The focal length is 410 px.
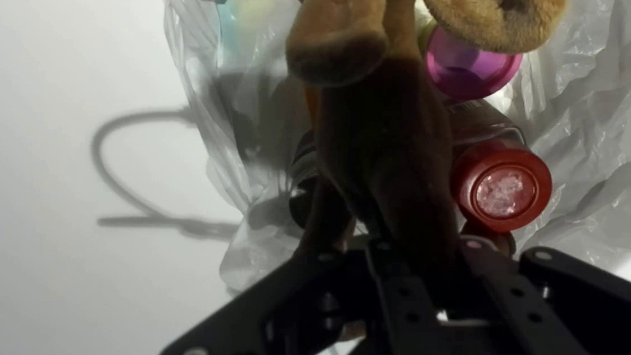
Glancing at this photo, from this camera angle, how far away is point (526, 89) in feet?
0.846

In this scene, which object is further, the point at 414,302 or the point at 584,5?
the point at 584,5

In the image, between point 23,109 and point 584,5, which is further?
point 23,109

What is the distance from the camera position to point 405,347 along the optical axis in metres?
0.078

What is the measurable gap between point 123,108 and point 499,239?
0.900ft

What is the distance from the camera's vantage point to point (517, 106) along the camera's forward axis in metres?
0.268

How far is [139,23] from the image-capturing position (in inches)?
11.38

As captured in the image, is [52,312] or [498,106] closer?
[498,106]

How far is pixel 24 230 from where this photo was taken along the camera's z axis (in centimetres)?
37.7

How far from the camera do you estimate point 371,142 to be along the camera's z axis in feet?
0.455

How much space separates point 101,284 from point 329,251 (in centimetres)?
34.2

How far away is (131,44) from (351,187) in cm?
22.9

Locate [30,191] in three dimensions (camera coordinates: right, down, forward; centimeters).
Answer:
(-24.0, 1.2, 35.9)

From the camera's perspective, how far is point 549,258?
117mm

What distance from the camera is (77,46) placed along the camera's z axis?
0.301 m

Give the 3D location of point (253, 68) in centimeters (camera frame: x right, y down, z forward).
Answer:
(-3.9, -6.9, 26.1)

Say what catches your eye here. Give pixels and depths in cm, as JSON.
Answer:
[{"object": "plush", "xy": [386, 125], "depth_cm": 13.7}]

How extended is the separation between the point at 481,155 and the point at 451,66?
0.061m
